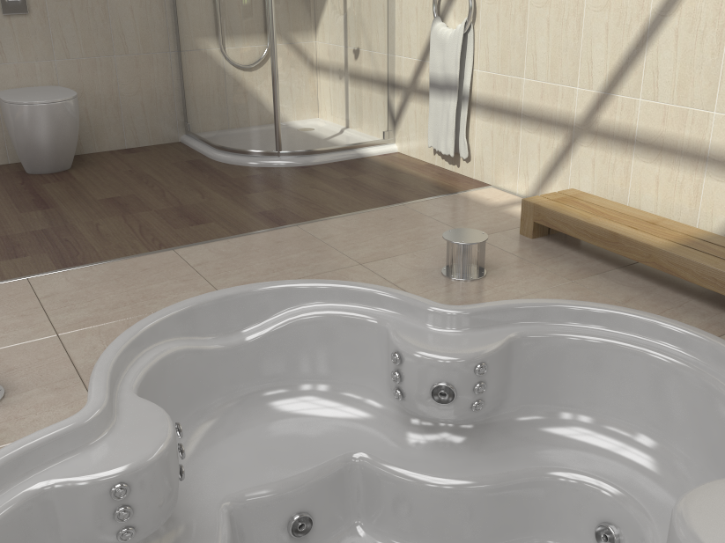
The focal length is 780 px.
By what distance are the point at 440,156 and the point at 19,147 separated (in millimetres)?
2019

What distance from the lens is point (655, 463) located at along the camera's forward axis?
222 centimetres

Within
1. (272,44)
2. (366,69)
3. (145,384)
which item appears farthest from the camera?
(366,69)

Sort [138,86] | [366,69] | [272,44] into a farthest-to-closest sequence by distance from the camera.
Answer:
[138,86] → [366,69] → [272,44]

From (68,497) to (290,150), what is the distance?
252cm

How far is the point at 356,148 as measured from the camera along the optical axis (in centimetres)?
409

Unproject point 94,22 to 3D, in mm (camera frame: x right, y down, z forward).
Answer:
(-1388, -1292, 4047)

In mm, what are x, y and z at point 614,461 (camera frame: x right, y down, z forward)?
(732, 553, 2271)

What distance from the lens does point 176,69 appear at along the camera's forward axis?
4.34 meters

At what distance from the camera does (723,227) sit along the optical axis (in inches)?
102

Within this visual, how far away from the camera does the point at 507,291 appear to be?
8.05ft

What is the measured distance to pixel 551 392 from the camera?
7.77 feet

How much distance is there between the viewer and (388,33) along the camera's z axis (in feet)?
13.0

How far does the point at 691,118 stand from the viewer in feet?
8.55

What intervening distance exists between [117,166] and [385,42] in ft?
4.93

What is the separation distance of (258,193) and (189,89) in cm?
111

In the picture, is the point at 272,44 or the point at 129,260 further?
the point at 272,44

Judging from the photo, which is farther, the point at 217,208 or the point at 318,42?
the point at 318,42

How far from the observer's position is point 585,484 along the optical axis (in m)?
2.22

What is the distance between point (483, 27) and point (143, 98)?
1.96 metres

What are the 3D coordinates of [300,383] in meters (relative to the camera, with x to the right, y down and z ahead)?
(-0.20, 0.36, 2.55)

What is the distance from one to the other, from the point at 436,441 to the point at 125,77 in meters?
2.86
